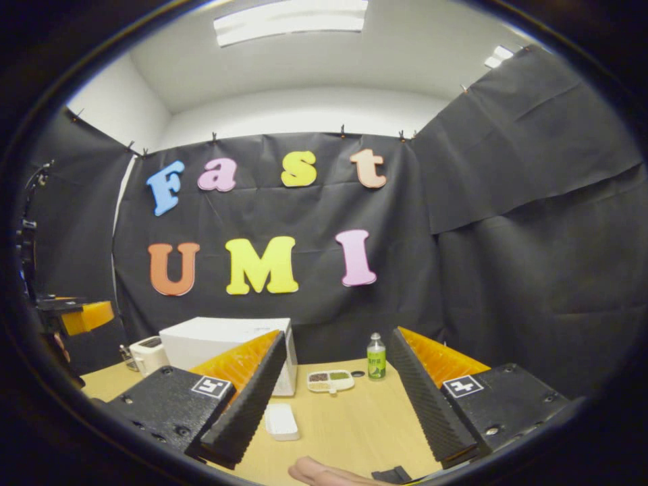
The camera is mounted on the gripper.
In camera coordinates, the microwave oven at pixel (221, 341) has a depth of 52.6 cm.
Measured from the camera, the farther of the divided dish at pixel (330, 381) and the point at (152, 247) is the point at (152, 247).
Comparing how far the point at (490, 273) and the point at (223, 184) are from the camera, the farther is the point at (223, 184).
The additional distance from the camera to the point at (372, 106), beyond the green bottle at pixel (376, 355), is 104.6 cm.
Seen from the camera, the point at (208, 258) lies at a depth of 96.9 cm.
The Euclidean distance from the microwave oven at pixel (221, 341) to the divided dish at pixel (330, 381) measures 39.6 cm.
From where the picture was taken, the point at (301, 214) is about 107.8 cm away.
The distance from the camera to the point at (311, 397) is 50.6 cm.
